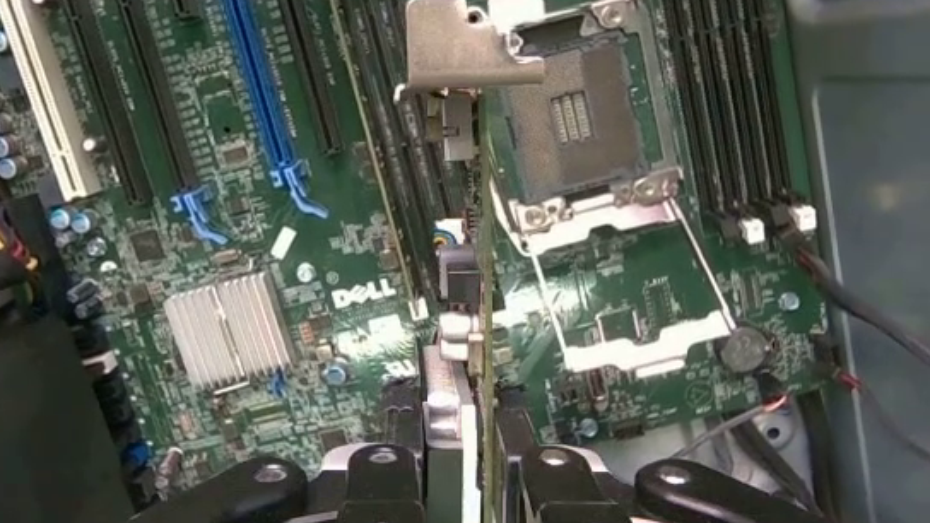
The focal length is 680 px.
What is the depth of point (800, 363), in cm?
29.0
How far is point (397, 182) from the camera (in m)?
0.272
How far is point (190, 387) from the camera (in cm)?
29.2
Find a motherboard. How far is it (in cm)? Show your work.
Position in the image: (183, 50)
Opposite edges: (1, 175), (790, 67)
Size in the image = sqrt((790 - 1)^2 + (175 - 67)^2) = 796 px
Real size ≈ 31.9 cm
Distance from the camera = focal length * real size / size in the image = 680 * 31.9 / 796 = 27.3 cm
